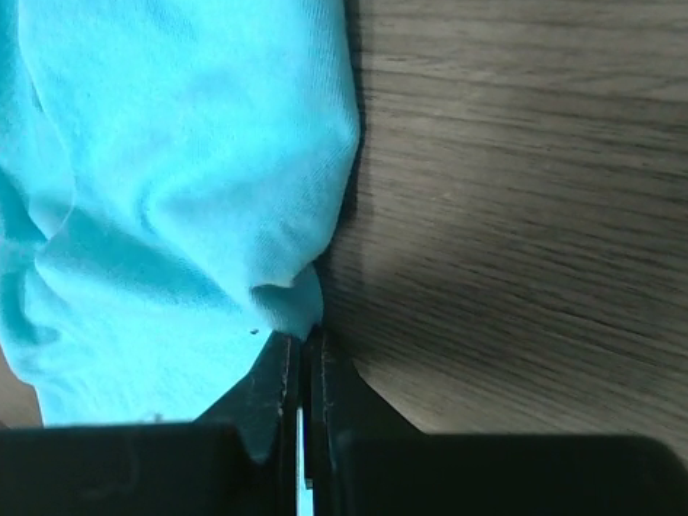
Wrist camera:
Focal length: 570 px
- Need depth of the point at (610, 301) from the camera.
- 10.2 cm.
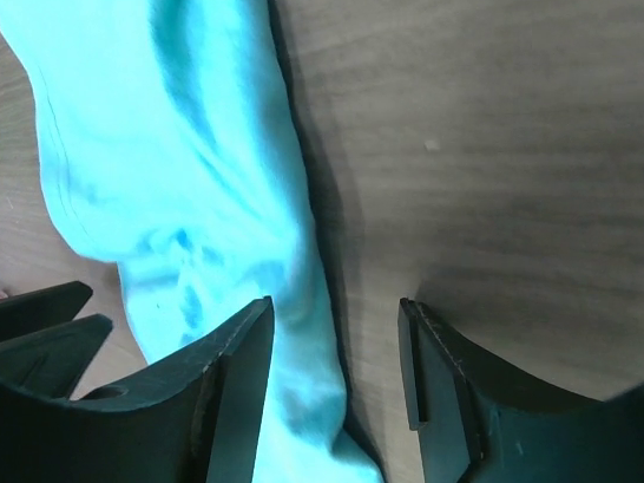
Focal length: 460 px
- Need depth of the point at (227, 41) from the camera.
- 14.6 cm.
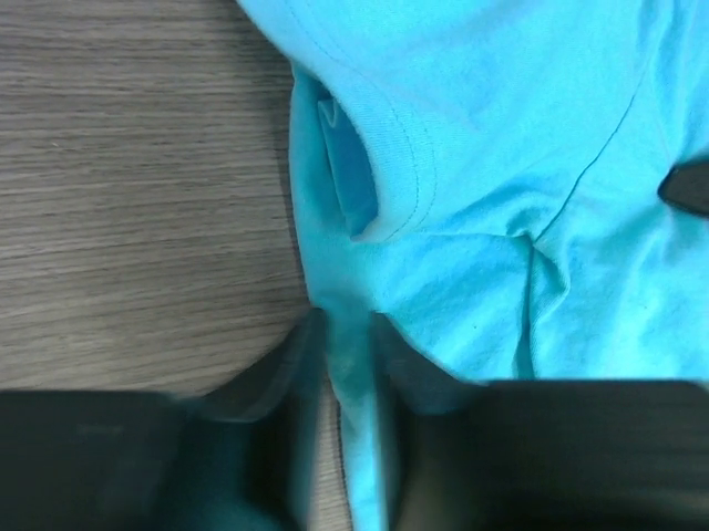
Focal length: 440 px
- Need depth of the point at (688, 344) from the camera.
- 17.8 cm.
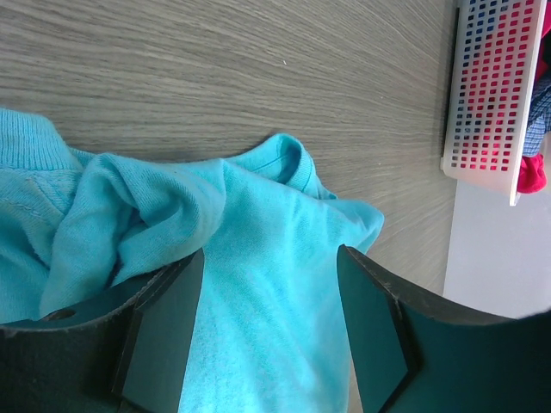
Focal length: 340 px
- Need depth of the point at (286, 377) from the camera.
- 18.5 cm.
